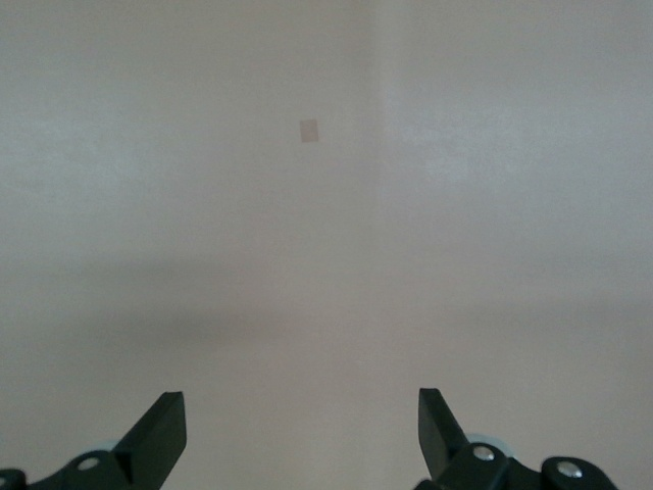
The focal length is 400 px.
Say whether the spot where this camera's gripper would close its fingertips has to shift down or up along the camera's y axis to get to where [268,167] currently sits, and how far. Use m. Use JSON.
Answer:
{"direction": "up", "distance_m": 0.175}

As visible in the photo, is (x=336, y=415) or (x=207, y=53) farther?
(x=336, y=415)

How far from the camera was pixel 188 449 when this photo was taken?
0.60 metres

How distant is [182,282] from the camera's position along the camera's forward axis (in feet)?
1.85

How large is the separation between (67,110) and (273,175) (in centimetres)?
28.9

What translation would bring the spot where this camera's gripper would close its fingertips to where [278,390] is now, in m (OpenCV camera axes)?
(-0.067, 0.149, 0.428)

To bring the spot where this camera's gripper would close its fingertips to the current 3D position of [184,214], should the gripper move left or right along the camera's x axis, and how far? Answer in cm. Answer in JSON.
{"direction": "left", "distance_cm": 19.3}

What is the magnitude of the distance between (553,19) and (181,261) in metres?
0.61

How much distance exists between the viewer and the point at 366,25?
528 mm

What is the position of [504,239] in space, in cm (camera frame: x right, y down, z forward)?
(25.4, -1.5, 57.3)

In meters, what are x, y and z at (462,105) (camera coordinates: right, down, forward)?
(0.185, -0.200, 0.546)

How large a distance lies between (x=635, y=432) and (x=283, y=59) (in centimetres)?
77.5

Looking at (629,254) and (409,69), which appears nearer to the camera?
(409,69)

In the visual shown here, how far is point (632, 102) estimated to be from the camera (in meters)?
0.55

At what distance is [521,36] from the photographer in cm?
53.7

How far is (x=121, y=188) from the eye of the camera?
545 mm

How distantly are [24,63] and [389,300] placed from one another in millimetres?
589

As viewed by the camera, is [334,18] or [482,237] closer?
[334,18]

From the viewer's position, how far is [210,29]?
522 mm

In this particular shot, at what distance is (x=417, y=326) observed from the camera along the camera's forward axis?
0.59 meters

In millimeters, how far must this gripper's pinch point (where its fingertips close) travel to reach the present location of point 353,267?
411

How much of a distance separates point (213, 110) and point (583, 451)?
0.76m

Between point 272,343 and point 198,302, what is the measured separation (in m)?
0.12

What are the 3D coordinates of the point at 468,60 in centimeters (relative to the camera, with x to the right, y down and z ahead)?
(19.1, -25.9, 53.9)

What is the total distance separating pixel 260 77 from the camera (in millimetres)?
532
